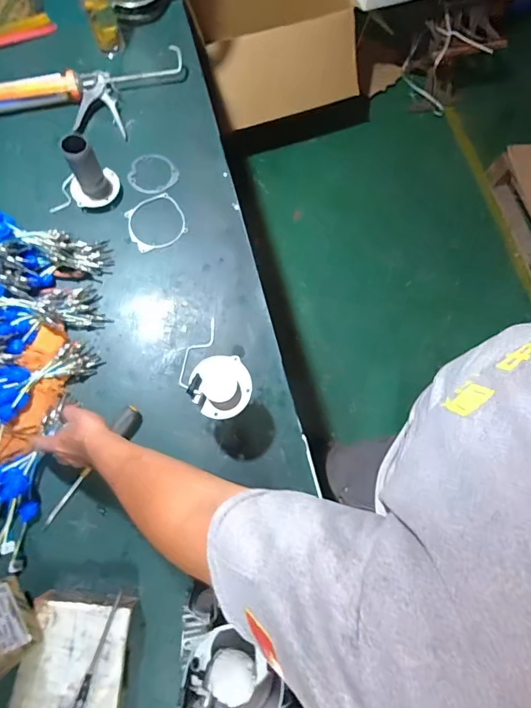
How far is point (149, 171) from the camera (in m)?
0.85
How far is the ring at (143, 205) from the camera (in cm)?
81.6
